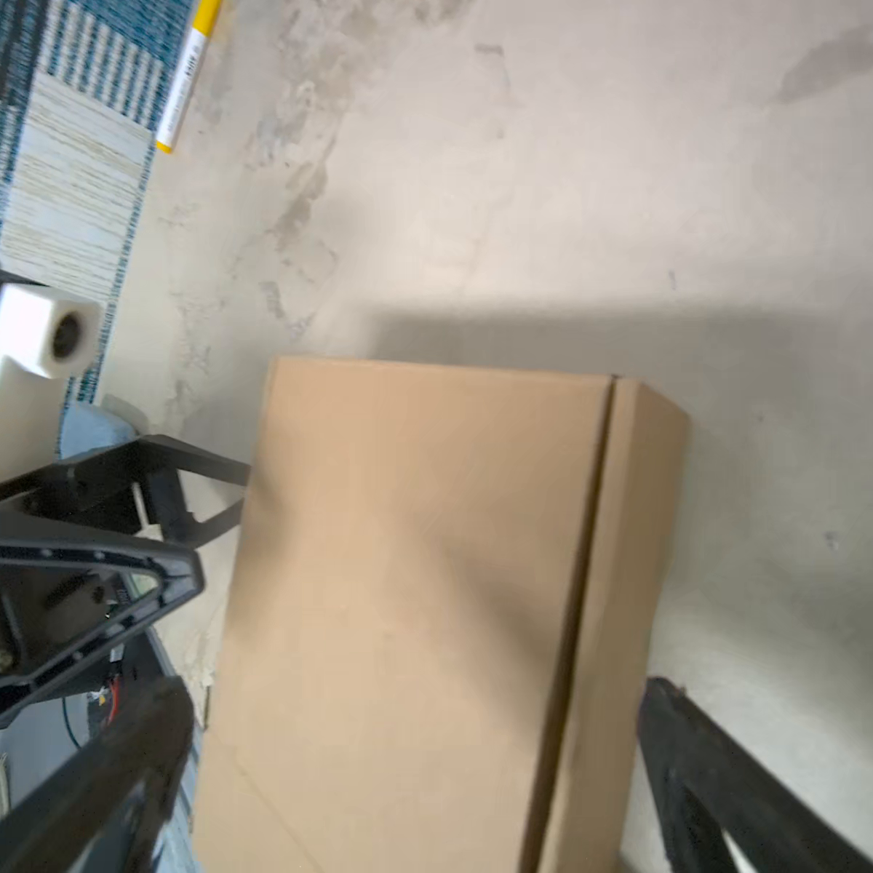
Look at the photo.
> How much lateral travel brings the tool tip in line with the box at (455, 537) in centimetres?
right by 1.1
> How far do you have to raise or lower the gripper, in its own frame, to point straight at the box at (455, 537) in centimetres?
up by 0.3
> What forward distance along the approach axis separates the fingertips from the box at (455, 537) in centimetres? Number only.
4.7
